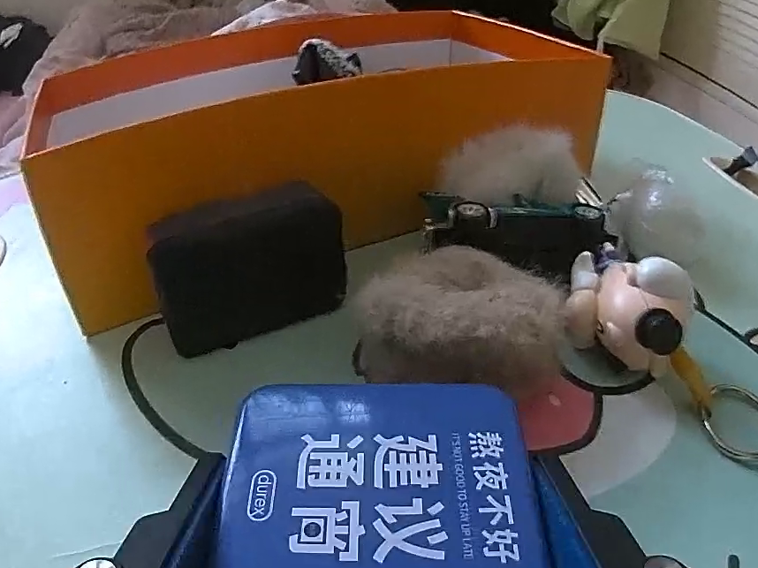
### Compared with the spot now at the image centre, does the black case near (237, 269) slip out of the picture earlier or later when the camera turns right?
Earlier

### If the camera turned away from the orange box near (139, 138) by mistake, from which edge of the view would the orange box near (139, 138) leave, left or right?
Left

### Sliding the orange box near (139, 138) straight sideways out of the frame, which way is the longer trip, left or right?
Right

